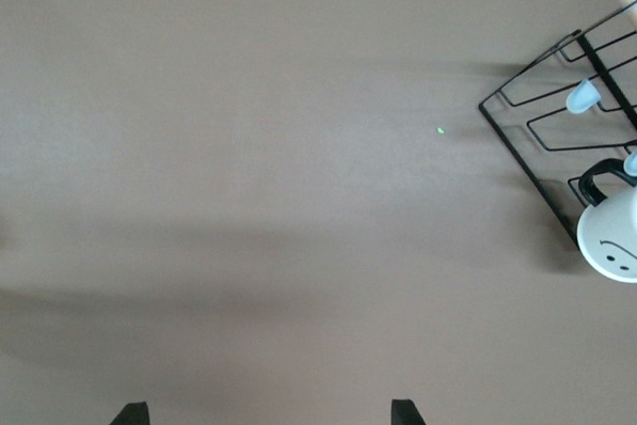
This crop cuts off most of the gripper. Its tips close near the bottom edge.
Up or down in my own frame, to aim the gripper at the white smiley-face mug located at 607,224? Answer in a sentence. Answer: For pointing at the white smiley-face mug located at 607,224, the required vertical shift in the tool frame is up.
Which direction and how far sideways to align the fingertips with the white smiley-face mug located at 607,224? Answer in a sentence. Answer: Measured left/right from the fingertips, the white smiley-face mug located at 607,224 sits 12.1in right.
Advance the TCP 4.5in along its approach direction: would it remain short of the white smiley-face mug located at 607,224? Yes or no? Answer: yes
